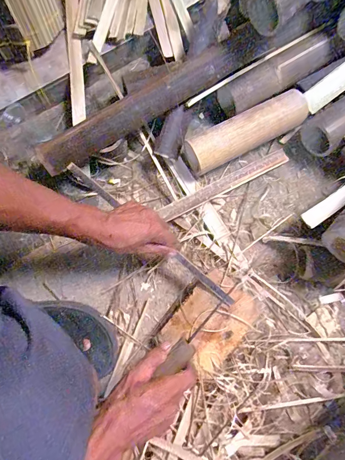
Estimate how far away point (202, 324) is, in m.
0.519
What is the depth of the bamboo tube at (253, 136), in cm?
59.8
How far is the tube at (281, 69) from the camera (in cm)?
60.7
